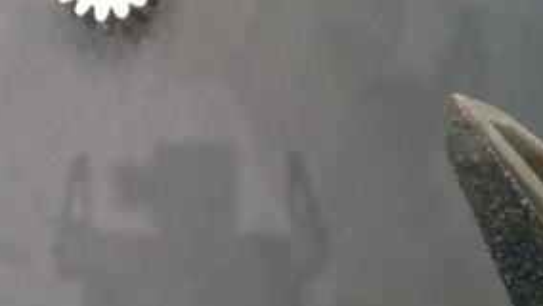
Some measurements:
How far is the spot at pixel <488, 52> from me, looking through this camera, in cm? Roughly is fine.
Roughly 32 cm from the viewpoint.

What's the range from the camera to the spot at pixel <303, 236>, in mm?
Approximately 312 mm.

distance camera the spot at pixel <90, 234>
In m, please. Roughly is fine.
The camera is 0.30 m from the spot at pixel <90, 234>.

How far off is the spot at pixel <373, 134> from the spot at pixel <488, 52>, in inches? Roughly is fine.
About 3 in apart.

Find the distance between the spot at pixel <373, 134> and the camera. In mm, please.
The spot at pixel <373, 134> sits about 316 mm away.

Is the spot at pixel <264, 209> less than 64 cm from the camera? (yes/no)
Yes.

